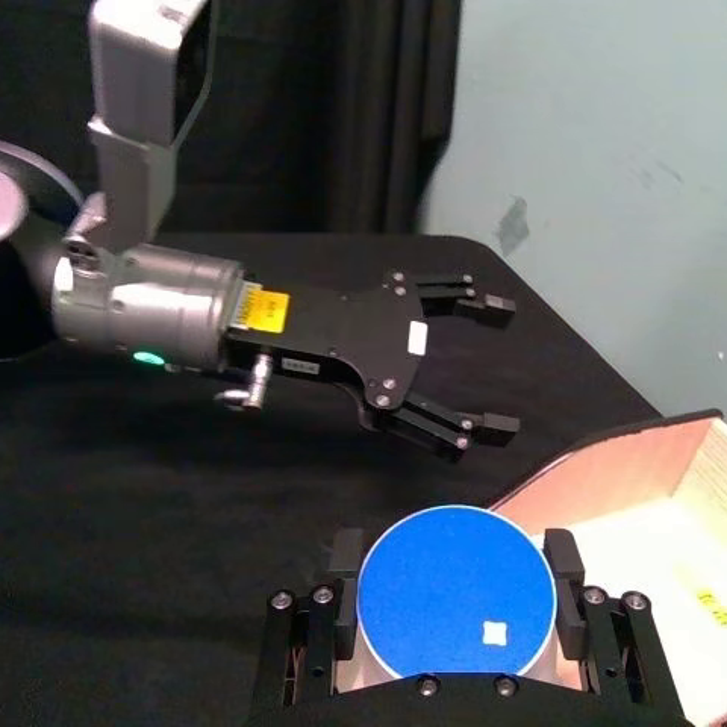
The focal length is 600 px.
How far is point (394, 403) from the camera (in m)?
0.280
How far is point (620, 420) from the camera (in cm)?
51.3
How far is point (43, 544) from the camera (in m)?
0.326
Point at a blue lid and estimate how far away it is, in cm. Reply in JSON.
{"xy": [455, 582], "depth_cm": 14.2}
